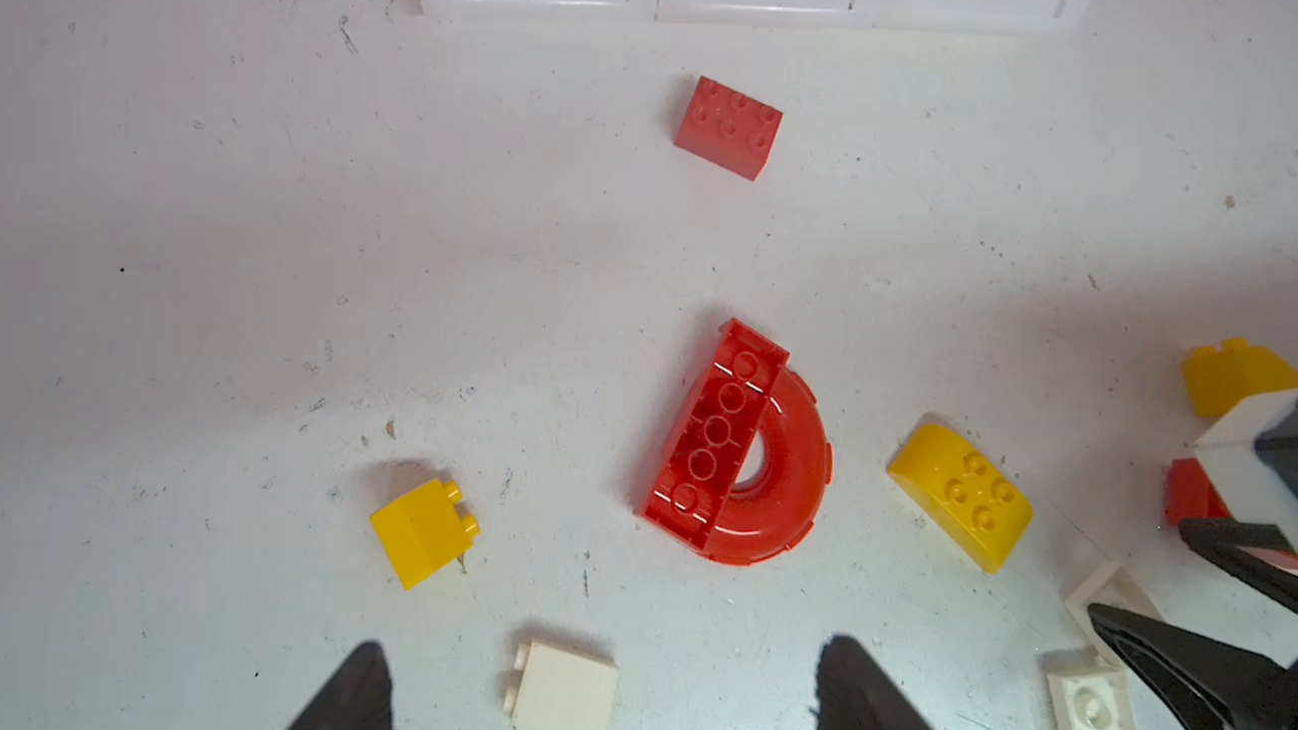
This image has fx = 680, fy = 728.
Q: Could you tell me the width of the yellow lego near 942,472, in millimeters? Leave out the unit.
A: 36
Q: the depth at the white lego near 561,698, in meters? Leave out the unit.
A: 0.274
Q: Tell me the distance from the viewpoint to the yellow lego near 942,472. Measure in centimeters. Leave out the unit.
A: 31.4
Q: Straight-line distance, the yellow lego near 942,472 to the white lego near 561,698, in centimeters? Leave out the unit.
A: 19.6
